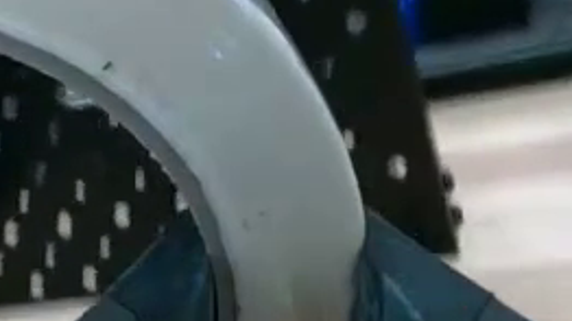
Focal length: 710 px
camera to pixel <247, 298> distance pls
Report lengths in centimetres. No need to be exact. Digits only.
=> 9
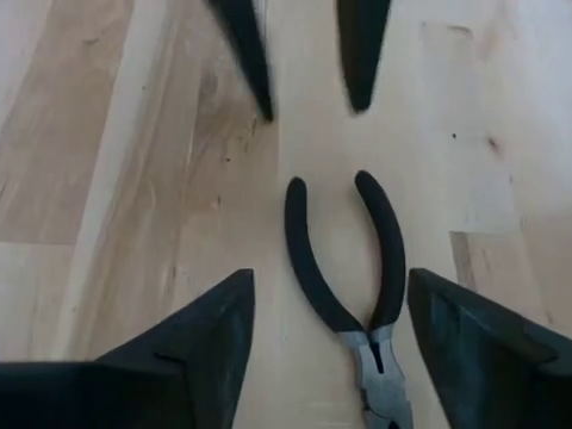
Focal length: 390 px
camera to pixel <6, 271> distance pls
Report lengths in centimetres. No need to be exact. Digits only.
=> 16
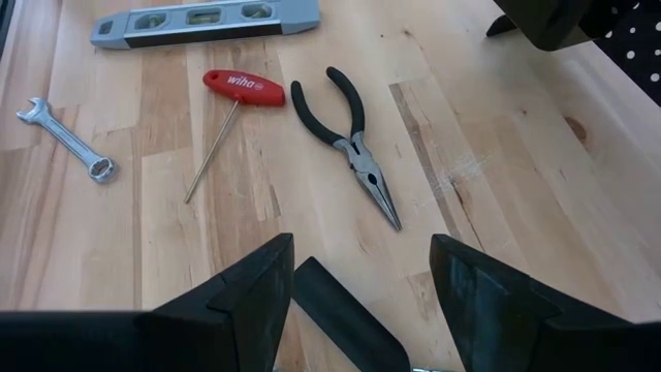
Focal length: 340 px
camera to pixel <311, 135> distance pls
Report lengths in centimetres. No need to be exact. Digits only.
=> 28
